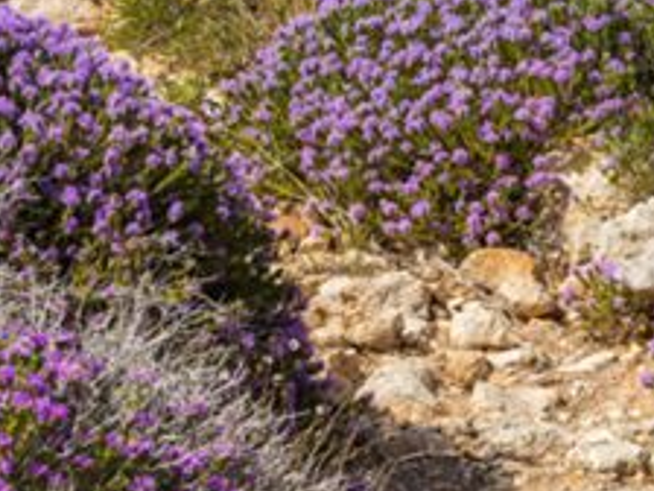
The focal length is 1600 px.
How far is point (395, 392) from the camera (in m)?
4.53
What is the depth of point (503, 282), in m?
5.24
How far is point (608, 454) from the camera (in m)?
4.24
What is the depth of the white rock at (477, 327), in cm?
490.2
